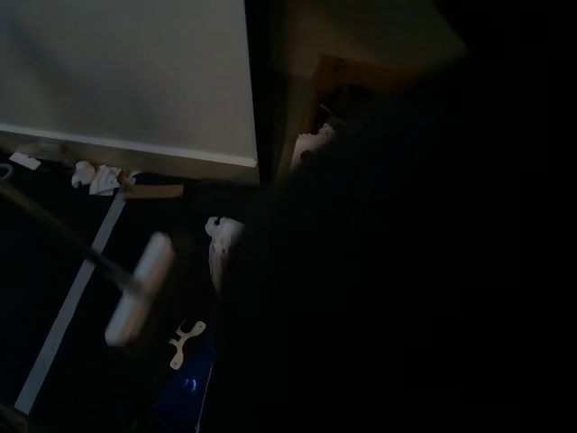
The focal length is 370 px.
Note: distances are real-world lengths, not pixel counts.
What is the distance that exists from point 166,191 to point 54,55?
1.062ft

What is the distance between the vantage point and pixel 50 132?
0.82 m

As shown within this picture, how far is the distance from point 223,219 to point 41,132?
0.46 meters

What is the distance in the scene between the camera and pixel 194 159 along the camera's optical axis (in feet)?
2.60

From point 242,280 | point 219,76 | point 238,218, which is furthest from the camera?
point 238,218

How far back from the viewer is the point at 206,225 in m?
0.79

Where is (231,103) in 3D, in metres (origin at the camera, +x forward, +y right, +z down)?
(0.657, -0.096, -0.198)

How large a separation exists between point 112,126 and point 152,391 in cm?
53.0

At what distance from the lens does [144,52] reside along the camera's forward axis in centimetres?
60.3

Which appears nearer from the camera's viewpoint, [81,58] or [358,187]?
[358,187]

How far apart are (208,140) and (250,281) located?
2.291 feet

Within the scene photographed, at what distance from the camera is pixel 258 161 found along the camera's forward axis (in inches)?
30.06

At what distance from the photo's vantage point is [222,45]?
0.56 meters

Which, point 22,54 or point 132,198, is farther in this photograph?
point 132,198

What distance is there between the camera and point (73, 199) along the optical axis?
2.750 feet

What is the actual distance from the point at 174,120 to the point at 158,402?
20.42 inches

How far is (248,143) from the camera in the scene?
0.74 m

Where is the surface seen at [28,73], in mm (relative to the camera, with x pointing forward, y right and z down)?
(692, -481, -265)

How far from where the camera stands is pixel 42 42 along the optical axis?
626mm

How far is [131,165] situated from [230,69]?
1.277 ft

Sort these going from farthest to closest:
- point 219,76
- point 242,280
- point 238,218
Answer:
point 238,218 > point 219,76 > point 242,280

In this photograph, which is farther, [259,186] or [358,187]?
[259,186]

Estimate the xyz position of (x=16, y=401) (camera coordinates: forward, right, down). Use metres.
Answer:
(0.646, -0.466, 0.326)
